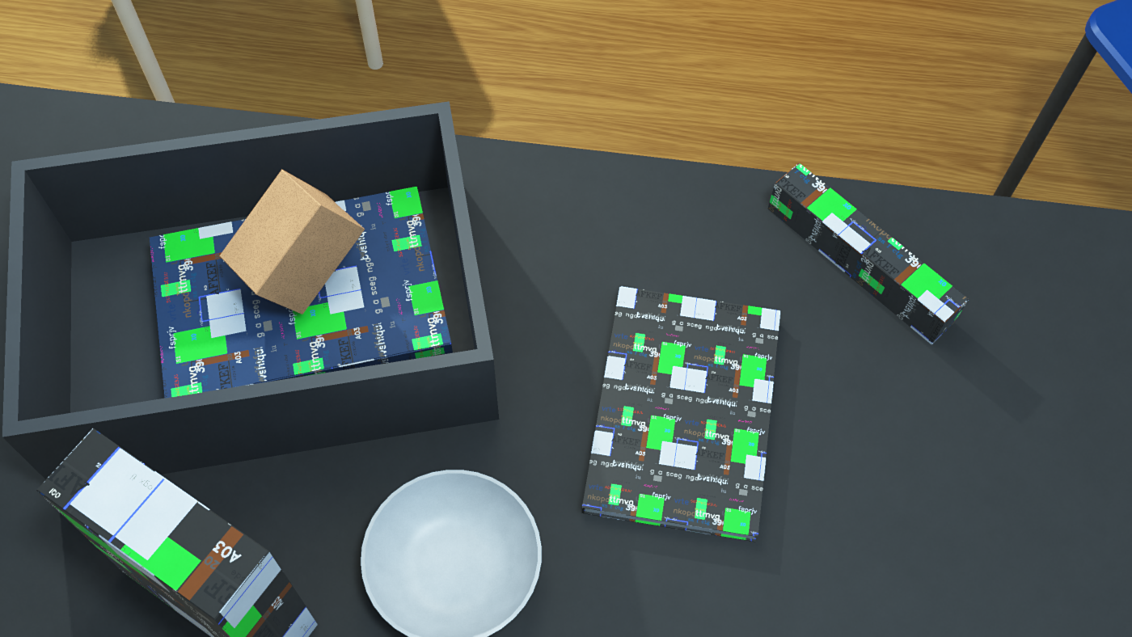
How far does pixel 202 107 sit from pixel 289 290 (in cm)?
30.2

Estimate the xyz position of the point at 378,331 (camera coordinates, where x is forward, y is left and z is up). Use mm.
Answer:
(1081, 165, -12)

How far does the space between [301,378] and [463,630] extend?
9.35 inches

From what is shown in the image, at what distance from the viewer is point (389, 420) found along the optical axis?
1.045 meters

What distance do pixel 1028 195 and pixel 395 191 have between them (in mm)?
1431

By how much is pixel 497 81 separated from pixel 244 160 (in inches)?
48.89

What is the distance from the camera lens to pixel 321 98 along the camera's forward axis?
227.2cm

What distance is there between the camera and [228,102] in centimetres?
226.5

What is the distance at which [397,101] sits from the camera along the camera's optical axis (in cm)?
227.0

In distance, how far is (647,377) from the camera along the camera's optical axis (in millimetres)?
1088

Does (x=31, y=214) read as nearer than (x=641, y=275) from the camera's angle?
Yes

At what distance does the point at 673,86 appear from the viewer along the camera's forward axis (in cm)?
229.4

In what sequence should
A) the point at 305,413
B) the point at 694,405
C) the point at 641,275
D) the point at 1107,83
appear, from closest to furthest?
the point at 305,413, the point at 694,405, the point at 641,275, the point at 1107,83

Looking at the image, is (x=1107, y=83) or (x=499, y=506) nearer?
(x=499, y=506)

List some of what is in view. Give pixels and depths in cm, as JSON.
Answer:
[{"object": "bowl", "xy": [451, 555], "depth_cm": 102.2}]

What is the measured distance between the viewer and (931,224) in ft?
3.888

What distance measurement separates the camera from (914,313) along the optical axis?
43.75 inches

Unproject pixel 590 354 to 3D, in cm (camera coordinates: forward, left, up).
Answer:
(111.5, -2.2, -3.3)
